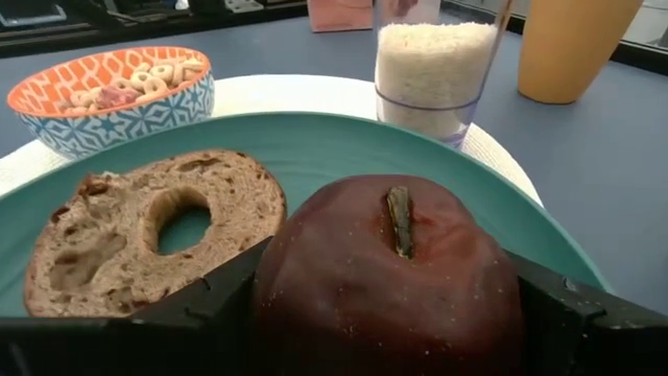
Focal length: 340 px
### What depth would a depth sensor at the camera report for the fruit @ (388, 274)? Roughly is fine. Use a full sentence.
The fruit @ (388, 274) sits 64 millimetres from the camera.

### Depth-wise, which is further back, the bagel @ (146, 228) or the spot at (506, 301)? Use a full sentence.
Depth comparison of the bagel @ (146, 228) and the spot at (506, 301): the farther is the bagel @ (146, 228).

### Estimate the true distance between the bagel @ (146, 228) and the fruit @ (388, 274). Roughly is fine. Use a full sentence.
Between the bagel @ (146, 228) and the fruit @ (388, 274), the distance is 126 millimetres.

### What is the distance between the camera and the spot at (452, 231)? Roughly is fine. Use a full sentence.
The estimated depth of the spot at (452, 231) from the camera is 75 millimetres.

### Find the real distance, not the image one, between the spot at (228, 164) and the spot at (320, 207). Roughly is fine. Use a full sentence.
Going straight from the spot at (228, 164) to the spot at (320, 207) covers 113 millimetres.

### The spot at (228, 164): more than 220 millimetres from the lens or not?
No

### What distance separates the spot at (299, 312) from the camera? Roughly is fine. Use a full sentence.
The distance from the camera to the spot at (299, 312) is 63 millimetres.

